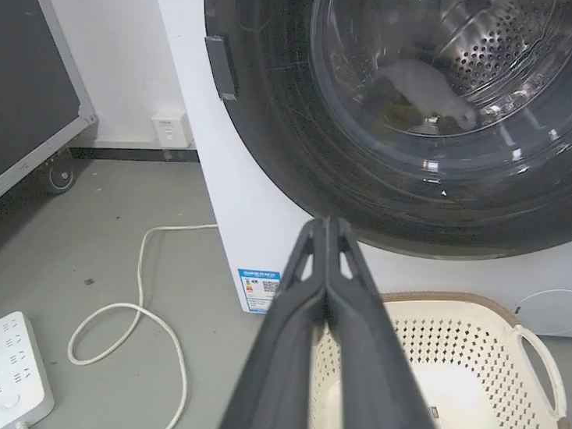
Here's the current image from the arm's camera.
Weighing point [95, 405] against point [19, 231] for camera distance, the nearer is point [95, 405].
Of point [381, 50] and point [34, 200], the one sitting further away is point [34, 200].
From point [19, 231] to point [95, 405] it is 62.9 cm.
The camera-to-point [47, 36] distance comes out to 101.1 cm.
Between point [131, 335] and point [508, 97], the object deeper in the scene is point [131, 335].
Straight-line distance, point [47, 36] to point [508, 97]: 109.9 cm.
